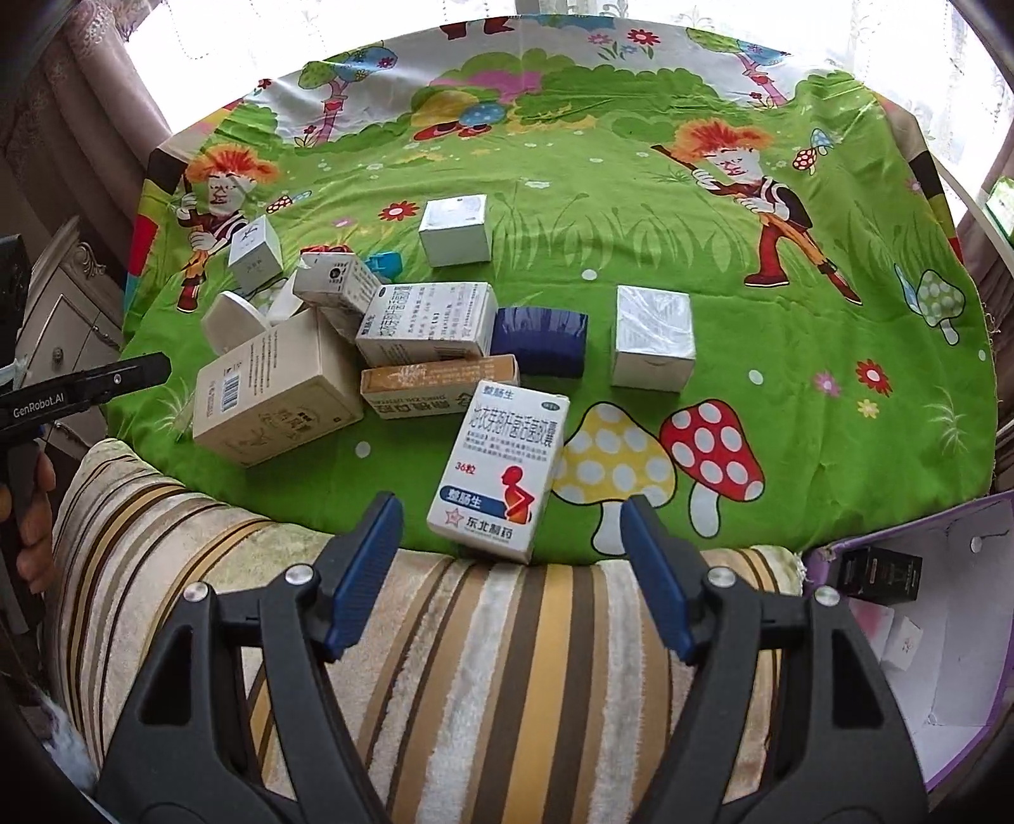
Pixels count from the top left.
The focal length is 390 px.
Hey, in this wrist-cam shot, is the white medicine box at (500,468) down or up from the silver box at (652,336)?

Down.

Hey, in this wrist-cam shot, is the striped cushion at (494,666) down or up from the silver box at (652,336)?

Down.

Up or down in the image: which way must the dark blue box at (539,340) move to reach the striped cushion at (494,666)?

Down.

quick one: does the striped cushion at (494,666) move right or left to get to the silver box at (652,336)?

Right.

Is the width of the white medicine box at (500,468) smaller than 8.9 cm? Write 1 for yes and 0 for no.

1

Does sliding the striped cushion at (494,666) across to the white medicine box at (500,468) bring it closer to the camera or take it farther from the camera?

Farther.

camera-relative depth of the striped cushion at (494,666) versus the silver box at (652,336): farther or closer?

Closer.

